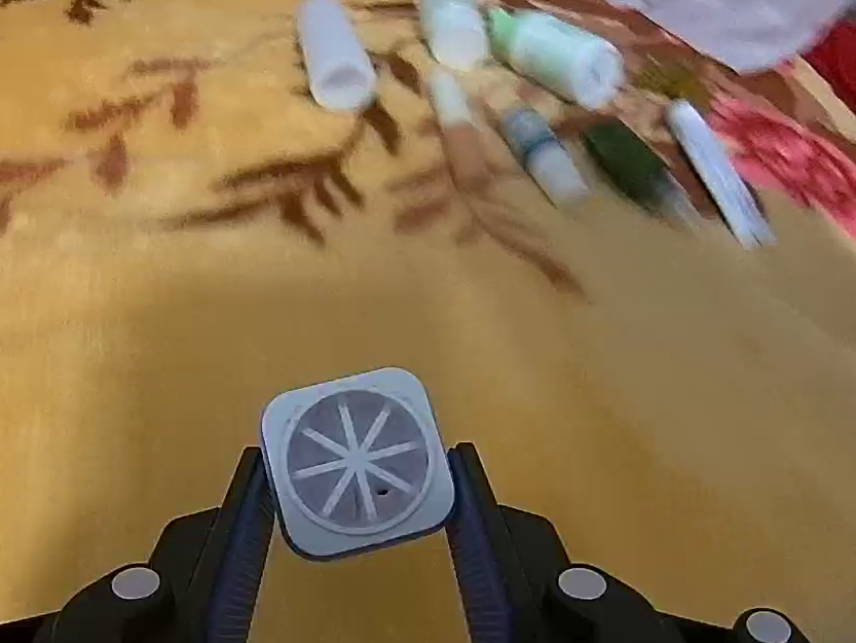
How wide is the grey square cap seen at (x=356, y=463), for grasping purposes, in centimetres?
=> Approx. 3.1 cm
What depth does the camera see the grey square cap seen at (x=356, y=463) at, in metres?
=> Approx. 0.109 m
